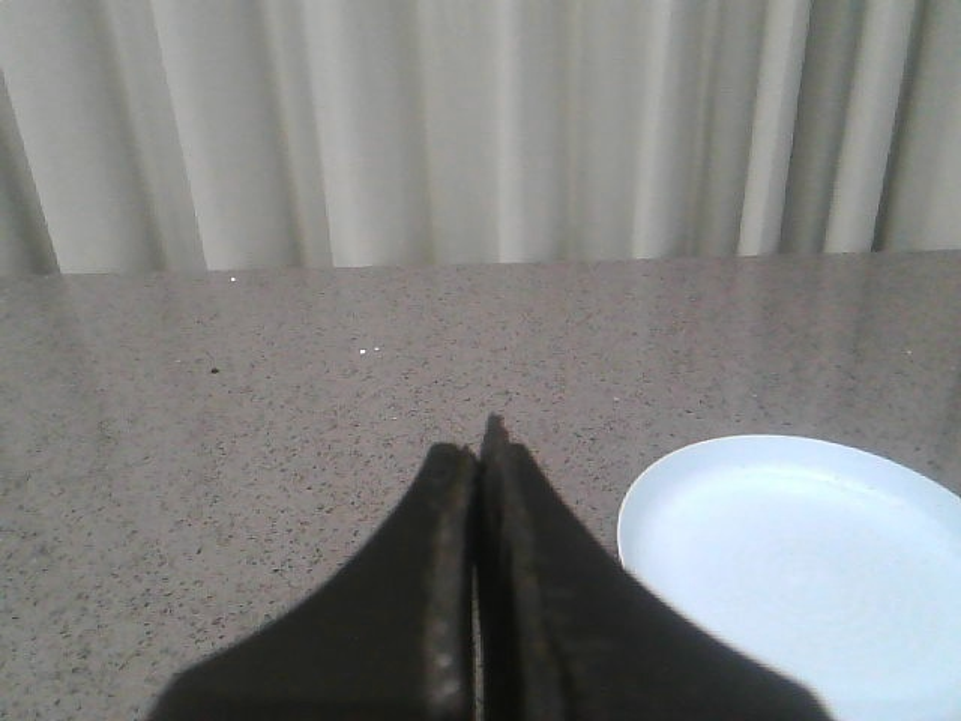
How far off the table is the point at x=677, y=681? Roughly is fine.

226 mm.

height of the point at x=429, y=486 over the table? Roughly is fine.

215 mm.

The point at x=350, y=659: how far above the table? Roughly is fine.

228 mm.

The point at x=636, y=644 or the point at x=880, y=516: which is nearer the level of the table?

The point at x=880, y=516.

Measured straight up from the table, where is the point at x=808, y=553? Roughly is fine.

0 mm.

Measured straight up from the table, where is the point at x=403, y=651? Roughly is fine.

227 mm.

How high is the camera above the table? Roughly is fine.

280 mm.

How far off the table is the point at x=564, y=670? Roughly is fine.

226 mm.

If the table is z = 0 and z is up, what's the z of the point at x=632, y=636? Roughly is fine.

224 mm.

